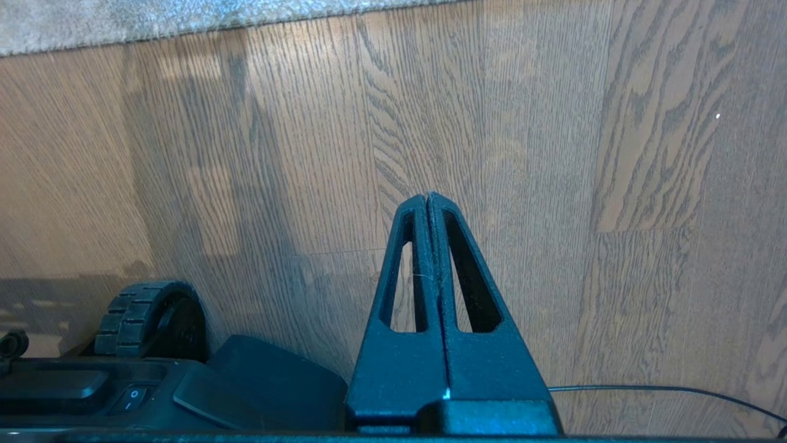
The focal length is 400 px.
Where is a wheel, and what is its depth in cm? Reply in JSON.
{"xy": [151, 327], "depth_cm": 45.2}
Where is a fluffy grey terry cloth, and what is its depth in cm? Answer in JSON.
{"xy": [45, 25], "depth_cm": 40.6}
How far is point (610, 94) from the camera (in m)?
0.416
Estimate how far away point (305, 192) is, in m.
0.482
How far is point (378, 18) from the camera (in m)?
0.397
